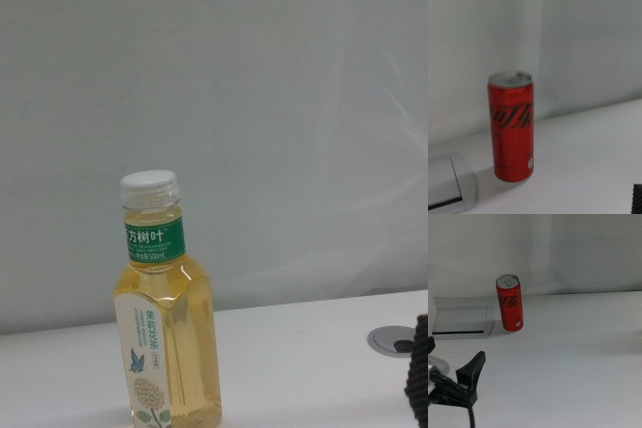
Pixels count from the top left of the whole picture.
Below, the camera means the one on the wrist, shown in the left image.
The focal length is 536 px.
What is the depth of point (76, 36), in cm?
52.9
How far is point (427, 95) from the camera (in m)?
0.572
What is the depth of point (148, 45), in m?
0.533
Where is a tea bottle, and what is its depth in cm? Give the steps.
Location: (160, 314)
Edge pixels: (114, 305), (212, 296)
Span in the image = sqrt((212 - 114)^2 + (305 - 296)^2) = 98 px
Physical span: about 7.1 cm
Distance from the camera = focal length * physical span / span in the image = 536 * 7.1 / 98 = 38.8 cm
